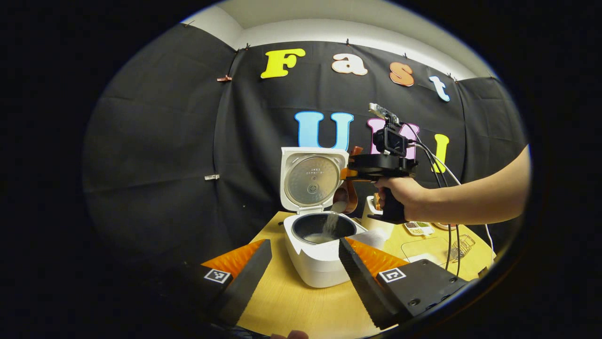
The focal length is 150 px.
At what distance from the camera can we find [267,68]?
2.449 feet

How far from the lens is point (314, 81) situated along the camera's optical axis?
750 mm

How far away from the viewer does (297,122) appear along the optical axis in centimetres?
79.4

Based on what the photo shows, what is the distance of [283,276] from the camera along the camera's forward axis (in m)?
0.34

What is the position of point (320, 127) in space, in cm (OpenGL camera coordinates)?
(10.4, 27.5, -78.7)

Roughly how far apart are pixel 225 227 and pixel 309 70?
4.220ft

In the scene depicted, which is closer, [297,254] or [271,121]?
[297,254]

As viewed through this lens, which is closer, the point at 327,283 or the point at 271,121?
the point at 327,283

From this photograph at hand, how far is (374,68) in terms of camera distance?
673 mm

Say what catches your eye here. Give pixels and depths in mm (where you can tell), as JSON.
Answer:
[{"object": "clear tray", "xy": [425, 248]}, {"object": "small wire basket", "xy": [463, 245]}, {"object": "white rice cooker", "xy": [320, 263], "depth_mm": 259}, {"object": "counter", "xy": [291, 301]}]

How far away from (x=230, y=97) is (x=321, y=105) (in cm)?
58.7

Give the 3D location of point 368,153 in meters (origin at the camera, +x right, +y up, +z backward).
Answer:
(0.373, 0.117, -0.775)

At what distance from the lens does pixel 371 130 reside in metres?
0.75

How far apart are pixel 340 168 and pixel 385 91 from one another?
0.69 metres

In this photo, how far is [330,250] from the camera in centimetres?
28.4

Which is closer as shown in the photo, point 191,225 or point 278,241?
point 278,241

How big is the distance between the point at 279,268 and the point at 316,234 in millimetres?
212

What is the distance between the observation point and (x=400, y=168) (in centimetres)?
23.6
